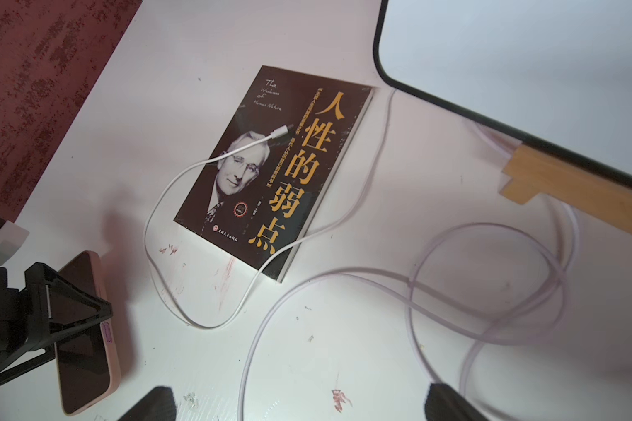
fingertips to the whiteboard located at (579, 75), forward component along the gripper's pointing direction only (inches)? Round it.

5

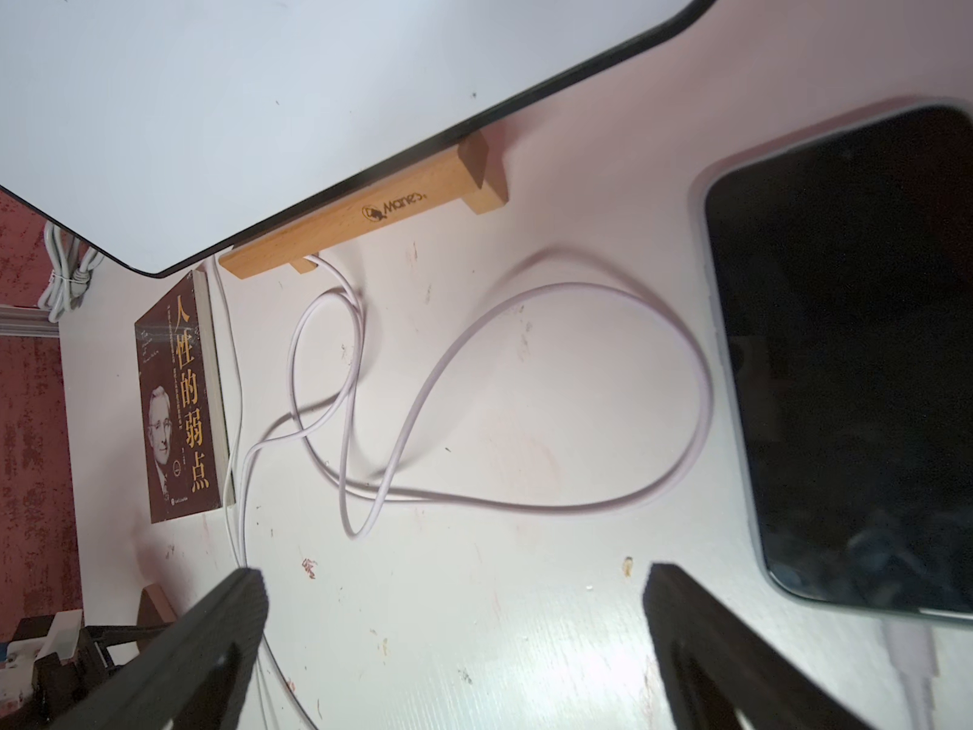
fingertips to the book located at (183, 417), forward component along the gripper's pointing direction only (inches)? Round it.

10

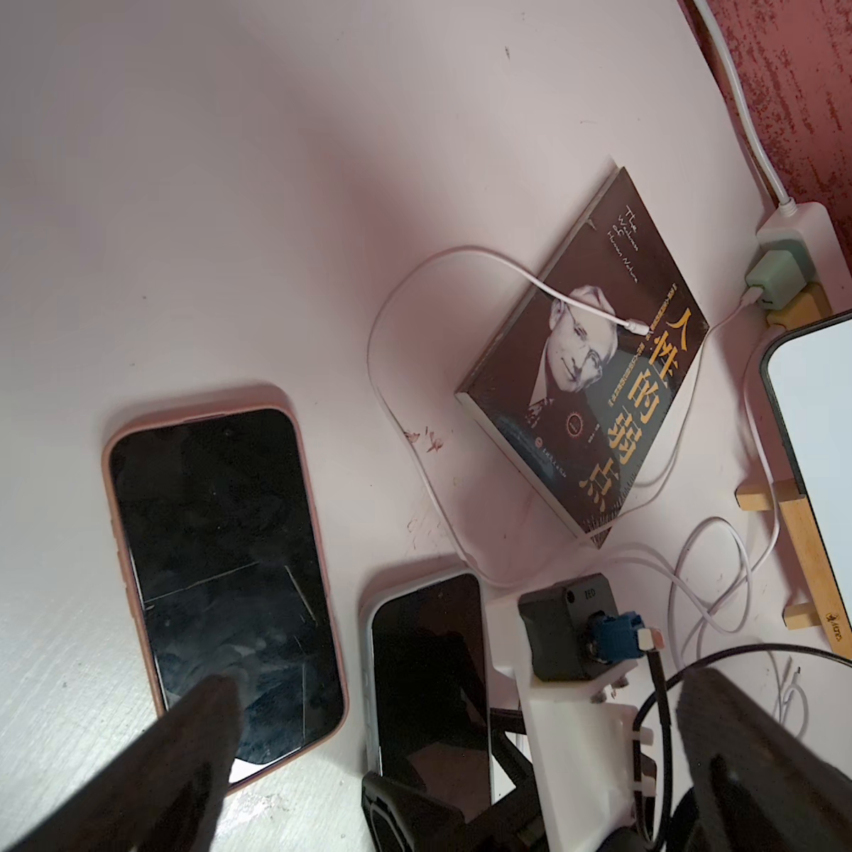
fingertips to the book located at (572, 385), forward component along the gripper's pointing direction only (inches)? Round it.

9

